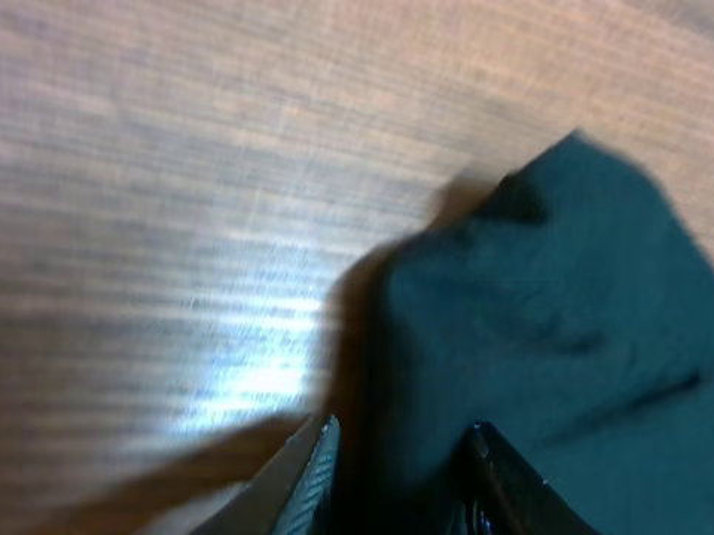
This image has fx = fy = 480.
The range from the camera to the spot at pixel <238, 409> is 102 millimetres.
Of the spot at pixel <365, 106> and the spot at pixel <85, 69>, the more remote from the camera is the spot at pixel <365, 106>.
Subtracting the depth of the spot at pixel <307, 370> from that of the spot at pixel <565, 34> gives 63 millimetres.
The direct distance between the spot at pixel <307, 370> and the spot at pixel <238, 409> works out to 16 millimetres.
The camera is separated from the spot at pixel <396, 330> by 110 millimetres.
